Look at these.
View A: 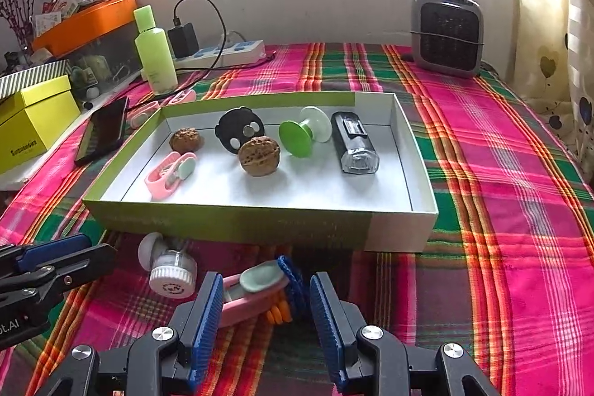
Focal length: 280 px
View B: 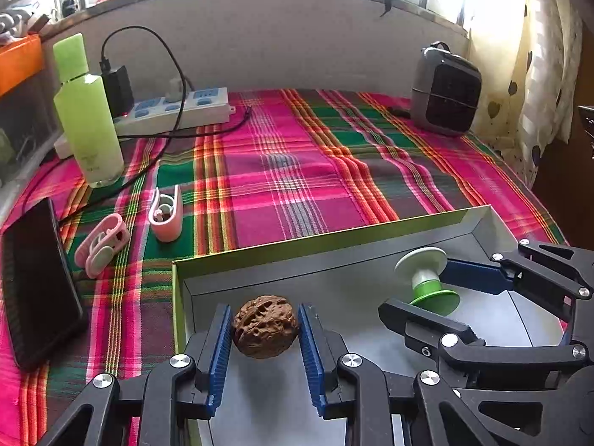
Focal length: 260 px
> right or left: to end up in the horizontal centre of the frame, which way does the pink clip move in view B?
right
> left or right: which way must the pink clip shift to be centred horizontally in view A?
right
